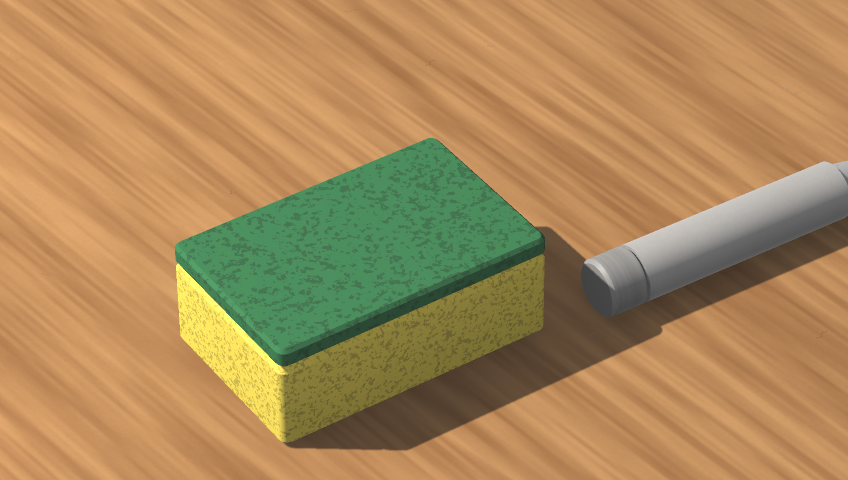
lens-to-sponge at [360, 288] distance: 0.961 m.
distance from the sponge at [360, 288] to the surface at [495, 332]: 0.046 m.
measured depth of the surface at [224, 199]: 1.046 m.
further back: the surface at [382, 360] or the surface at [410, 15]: The surface at [410, 15].
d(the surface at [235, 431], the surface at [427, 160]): 0.097 m.
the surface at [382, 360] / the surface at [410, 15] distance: 0.182 m.
